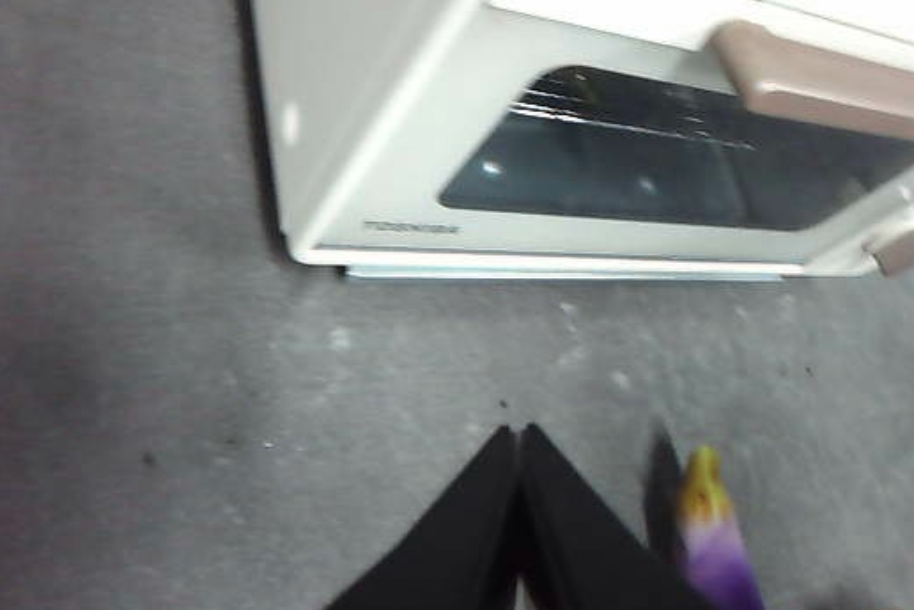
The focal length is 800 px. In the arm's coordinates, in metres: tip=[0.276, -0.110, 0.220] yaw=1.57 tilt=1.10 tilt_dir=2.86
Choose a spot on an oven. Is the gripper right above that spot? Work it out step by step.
Oven: pixel (383, 57)
Spot straight below the gripper: below the image
Error right in the image ≈ -0.019 m
Error up in the image ≈ 0.140 m
Image right, in the arm's axes = (cos(yaw), sin(yaw)) = (cos(1.57), sin(1.57)) = (0.001, 1.000)
Image up, in the arm's axes = (-sin(yaw), cos(yaw)) = (-1.000, 0.001)
Move = error right × image right + error up × image up = -0.019 × (0.001, 1.000) + 0.140 × (-1.000, 0.001) = (-0.140, -0.019) m
Target = tip + move = (0.276, -0.110) + (-0.140, -0.019) = (0.136, -0.129) m
Length of the move = √((-0.140)² + (-0.019)²) = 0.141 m
Lined up (within 0.02 m)? 0.141 ≥ 0.02, so no
